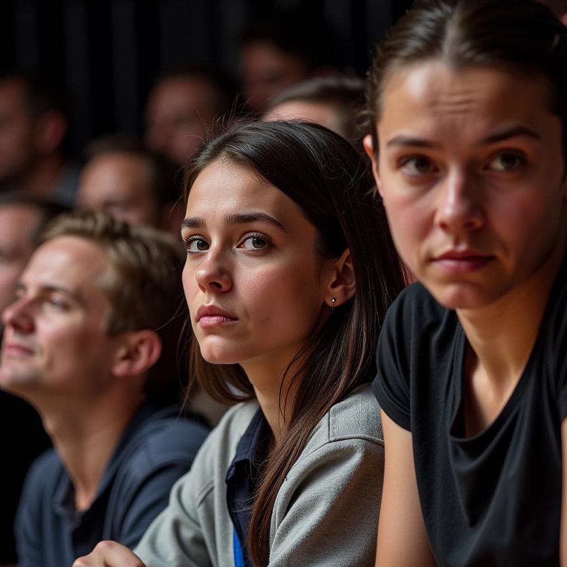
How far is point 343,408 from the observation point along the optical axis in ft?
9.85

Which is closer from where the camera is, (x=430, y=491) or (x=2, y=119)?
(x=430, y=491)

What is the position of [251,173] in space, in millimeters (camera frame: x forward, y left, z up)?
(3179, 48, 166)

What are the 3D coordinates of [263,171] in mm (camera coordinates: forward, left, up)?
(3167, 31, 168)

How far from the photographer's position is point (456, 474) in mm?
2366

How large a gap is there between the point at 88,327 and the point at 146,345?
139mm

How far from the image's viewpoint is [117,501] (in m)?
3.96

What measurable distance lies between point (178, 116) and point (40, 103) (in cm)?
92

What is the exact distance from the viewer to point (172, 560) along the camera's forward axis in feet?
11.0

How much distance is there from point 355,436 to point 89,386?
1.50 m

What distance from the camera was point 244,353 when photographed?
3.06 meters

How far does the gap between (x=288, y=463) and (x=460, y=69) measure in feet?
3.21

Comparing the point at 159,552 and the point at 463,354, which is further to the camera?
the point at 159,552

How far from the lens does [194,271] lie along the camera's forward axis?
10.4ft

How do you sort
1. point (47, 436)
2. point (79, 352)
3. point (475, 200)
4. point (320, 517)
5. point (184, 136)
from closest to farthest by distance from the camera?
point (475, 200), point (320, 517), point (79, 352), point (47, 436), point (184, 136)

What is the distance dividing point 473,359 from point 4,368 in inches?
76.1

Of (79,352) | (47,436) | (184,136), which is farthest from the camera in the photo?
(184,136)

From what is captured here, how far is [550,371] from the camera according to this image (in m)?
2.20

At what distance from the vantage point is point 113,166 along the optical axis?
21.5ft

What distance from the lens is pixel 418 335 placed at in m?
2.60

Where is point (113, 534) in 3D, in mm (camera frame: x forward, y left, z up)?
(3901, 315, -465)

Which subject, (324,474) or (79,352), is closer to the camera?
(324,474)

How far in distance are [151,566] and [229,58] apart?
5.37 metres
